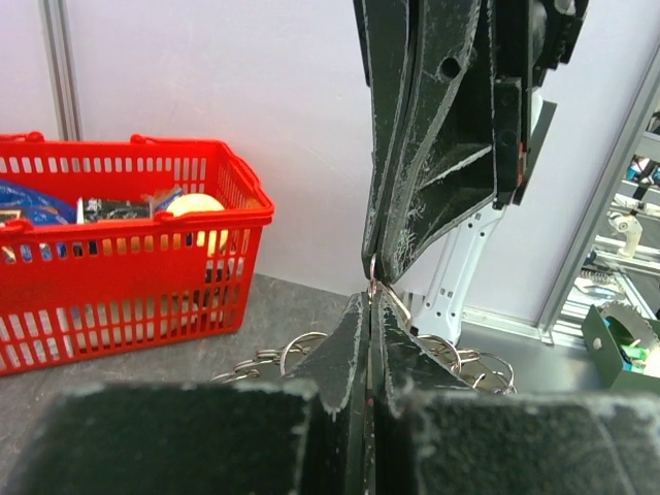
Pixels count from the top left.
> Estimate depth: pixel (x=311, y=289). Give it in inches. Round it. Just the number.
36
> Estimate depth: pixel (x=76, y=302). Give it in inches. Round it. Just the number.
24
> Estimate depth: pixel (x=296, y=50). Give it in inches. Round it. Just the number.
31
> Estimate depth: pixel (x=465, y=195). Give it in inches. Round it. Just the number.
8
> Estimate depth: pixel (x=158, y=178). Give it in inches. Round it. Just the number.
33
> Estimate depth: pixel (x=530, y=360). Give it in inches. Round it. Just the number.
31
